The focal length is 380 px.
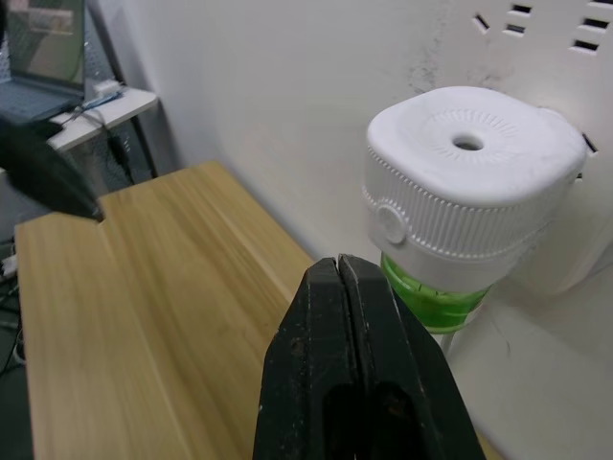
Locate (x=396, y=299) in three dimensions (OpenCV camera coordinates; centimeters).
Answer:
(1.8, 1.4, 7.5)

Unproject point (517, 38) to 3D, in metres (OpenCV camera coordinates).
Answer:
(0.074, -0.067, 0.129)

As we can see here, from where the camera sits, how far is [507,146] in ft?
0.36

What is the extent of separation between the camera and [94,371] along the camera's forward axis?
1.205ft

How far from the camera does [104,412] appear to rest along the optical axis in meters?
0.34

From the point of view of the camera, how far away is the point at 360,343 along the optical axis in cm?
6.4

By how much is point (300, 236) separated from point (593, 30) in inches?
16.80

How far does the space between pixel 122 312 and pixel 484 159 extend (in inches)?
16.56

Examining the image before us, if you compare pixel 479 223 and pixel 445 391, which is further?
pixel 479 223

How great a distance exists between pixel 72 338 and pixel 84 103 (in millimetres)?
690

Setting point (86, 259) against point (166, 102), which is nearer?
point (86, 259)

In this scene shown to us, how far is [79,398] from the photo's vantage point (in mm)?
348

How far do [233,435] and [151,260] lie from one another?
25.1 centimetres

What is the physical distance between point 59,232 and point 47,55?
0.57 metres

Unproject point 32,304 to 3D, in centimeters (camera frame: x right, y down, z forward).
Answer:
(-32.2, 8.9, 43.5)

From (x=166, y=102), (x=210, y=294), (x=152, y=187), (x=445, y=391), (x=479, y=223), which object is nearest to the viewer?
(x=445, y=391)

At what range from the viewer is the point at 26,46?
872 mm

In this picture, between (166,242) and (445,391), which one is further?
(166,242)

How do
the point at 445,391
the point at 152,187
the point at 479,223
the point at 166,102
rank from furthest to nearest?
the point at 166,102
the point at 152,187
the point at 479,223
the point at 445,391

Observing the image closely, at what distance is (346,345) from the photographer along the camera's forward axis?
0.06 metres

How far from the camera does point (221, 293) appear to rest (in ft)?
1.42

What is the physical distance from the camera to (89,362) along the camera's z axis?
1.226ft

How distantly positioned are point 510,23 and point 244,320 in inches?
13.80
